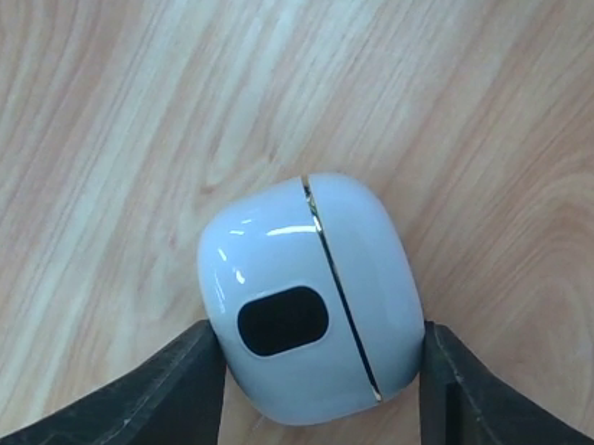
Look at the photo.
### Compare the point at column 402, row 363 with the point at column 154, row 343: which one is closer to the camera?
point at column 402, row 363

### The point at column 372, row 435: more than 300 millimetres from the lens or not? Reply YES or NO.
NO

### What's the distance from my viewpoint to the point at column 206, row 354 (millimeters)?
125

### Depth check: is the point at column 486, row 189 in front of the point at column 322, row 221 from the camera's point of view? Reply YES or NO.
NO

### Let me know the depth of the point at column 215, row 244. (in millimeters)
131

